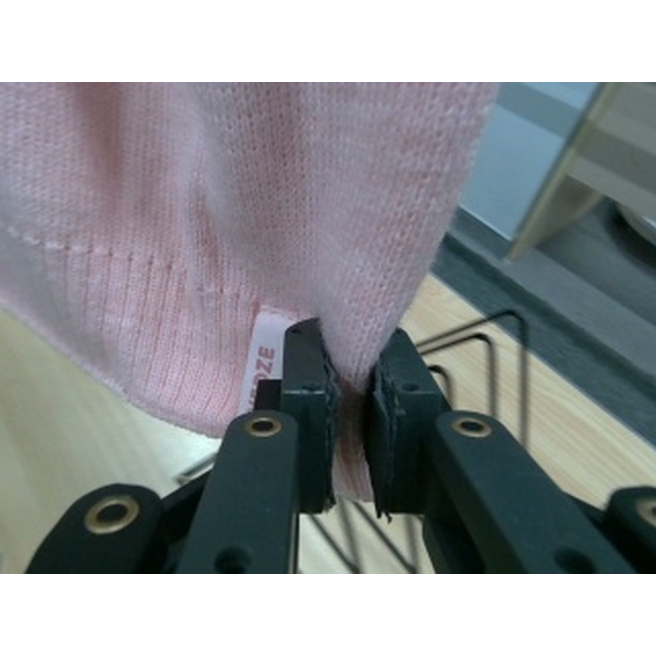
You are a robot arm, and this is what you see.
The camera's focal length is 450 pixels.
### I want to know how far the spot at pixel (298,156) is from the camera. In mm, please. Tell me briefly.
Roughly 93 millimeters from the viewpoint.

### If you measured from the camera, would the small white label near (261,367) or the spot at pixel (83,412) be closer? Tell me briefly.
The small white label near (261,367).

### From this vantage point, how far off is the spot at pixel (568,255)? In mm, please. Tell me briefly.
1536 millimeters from the camera.

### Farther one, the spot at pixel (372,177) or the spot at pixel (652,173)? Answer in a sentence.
I think the spot at pixel (652,173).

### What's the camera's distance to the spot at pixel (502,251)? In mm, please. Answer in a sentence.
The camera is 1471 millimeters from the spot at pixel (502,251).

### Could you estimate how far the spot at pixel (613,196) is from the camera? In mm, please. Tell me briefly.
About 1187 millimeters.

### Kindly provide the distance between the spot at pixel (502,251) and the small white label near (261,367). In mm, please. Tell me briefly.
roughly 1483 millimeters

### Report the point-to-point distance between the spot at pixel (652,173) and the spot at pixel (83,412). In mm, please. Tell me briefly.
1311 millimeters

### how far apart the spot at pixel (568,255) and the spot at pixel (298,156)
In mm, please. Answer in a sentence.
I'd say 1670 millimeters.

